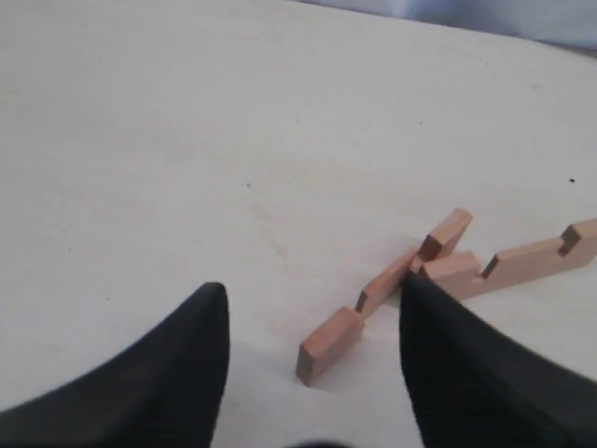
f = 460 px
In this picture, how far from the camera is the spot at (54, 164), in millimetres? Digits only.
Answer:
205
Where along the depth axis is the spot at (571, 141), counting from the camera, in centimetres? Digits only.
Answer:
24
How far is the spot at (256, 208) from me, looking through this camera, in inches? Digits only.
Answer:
8
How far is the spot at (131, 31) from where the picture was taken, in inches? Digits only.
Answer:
11
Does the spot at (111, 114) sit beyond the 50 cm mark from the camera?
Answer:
Nope
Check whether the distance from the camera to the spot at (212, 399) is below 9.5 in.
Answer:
Yep
